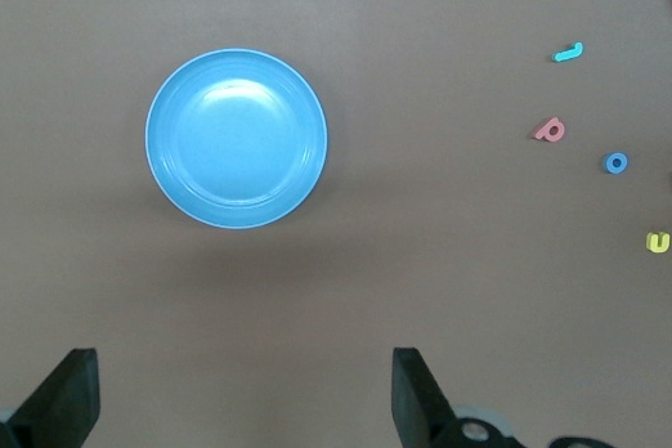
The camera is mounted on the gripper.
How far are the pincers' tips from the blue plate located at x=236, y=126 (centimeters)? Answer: 41.1cm
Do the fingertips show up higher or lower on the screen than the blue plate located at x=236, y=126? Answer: lower
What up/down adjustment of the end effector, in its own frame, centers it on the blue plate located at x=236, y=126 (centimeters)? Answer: up by 7.6cm
